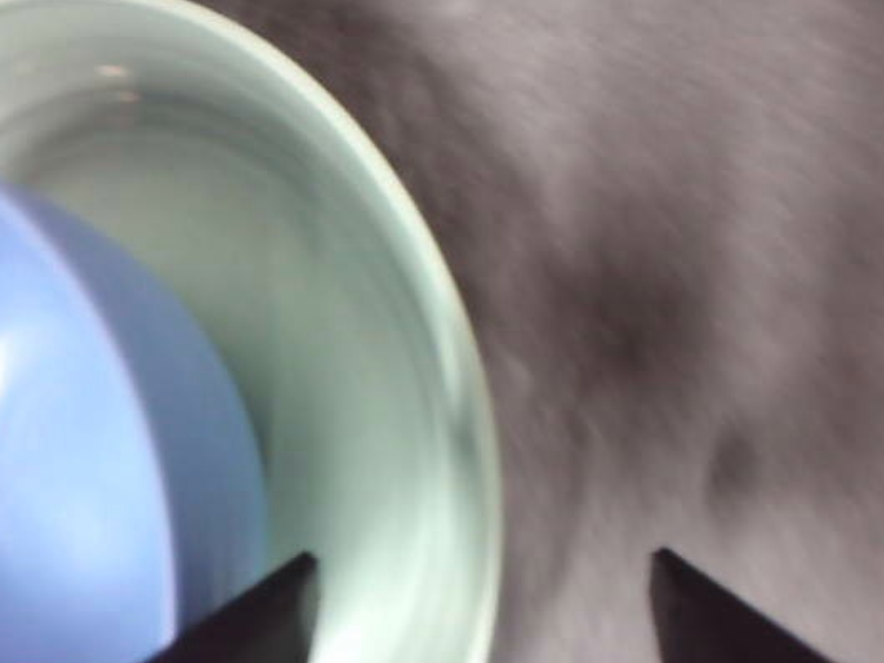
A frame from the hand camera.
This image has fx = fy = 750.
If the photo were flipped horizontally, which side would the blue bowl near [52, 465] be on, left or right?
right
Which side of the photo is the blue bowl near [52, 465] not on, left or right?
right
